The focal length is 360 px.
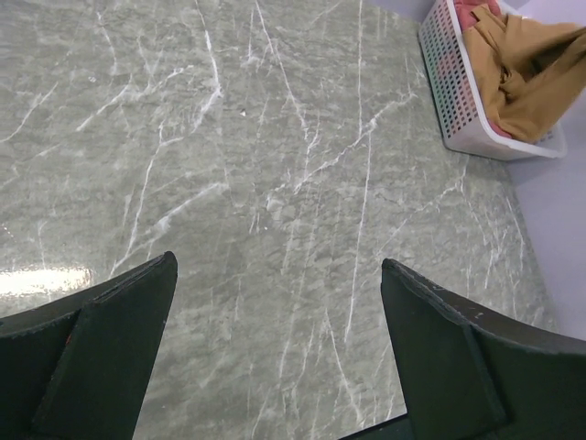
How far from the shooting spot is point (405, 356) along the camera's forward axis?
0.385 ft

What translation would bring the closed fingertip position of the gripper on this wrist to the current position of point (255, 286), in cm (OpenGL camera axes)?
(-3.7, -5.6, -26.7)

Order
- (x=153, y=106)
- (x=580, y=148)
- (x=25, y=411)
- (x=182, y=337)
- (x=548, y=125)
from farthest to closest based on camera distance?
(x=580, y=148) → (x=548, y=125) → (x=153, y=106) → (x=182, y=337) → (x=25, y=411)

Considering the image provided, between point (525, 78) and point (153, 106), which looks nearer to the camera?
point (153, 106)

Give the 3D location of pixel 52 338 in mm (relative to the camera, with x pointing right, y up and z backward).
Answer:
(-50, -24, -73)

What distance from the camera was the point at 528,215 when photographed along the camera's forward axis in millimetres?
753

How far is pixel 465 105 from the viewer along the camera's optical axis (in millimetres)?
603

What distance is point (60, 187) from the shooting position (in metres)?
0.35

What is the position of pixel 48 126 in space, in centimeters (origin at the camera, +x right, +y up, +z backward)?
(-24.6, 9.8, -36.0)

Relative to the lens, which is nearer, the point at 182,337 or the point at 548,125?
the point at 182,337

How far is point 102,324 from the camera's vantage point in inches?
3.62

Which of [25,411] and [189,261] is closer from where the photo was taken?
[25,411]

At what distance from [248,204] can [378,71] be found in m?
0.38

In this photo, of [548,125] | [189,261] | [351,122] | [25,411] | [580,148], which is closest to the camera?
[25,411]

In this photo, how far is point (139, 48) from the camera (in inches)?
17.01

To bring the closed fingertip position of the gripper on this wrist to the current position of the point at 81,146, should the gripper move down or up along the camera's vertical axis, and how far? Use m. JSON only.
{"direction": "up", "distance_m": 0.097}

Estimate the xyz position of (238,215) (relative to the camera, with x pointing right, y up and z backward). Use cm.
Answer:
(-6.4, 0.8, -43.2)

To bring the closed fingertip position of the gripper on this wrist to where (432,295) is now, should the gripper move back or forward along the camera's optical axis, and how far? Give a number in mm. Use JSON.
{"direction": "back", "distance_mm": 48}

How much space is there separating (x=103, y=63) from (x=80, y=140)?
102 mm

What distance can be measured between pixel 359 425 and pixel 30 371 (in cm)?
44.1

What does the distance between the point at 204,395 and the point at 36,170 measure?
276 millimetres

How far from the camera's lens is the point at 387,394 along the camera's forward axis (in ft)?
1.51

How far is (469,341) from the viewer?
77mm

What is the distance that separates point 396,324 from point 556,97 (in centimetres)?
65.9

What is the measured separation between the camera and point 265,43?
0.53 meters

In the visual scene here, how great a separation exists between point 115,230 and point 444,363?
1.151ft

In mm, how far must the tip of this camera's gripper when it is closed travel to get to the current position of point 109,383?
73
